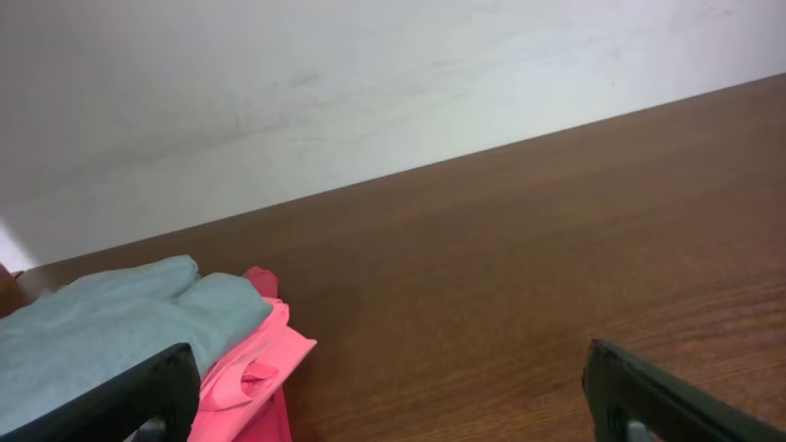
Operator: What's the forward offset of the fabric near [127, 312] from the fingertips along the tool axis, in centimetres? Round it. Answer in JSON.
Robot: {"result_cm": 13}
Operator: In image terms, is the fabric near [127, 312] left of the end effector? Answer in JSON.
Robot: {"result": true}
